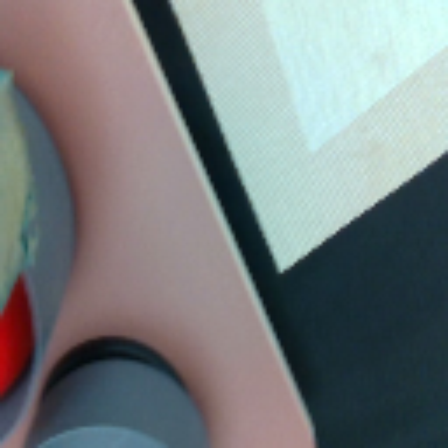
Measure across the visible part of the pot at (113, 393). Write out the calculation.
Real size ≈ 8.4 cm
Opposite edges: (47, 393), (187, 393)
Apparent size = 187 - 47 = 140 px
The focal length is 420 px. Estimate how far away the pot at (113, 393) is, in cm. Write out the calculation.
Depth = focal length * real size / apparent size = 420 * 8.4 / 140 = 25.2 cm
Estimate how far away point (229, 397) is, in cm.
28.2
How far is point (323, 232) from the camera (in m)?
0.257
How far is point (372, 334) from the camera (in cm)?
28.3
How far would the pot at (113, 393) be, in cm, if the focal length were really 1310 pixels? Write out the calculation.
Depth = focal length * real size / apparent size = 1310 * 8.4 / 140 = 78.6 cm
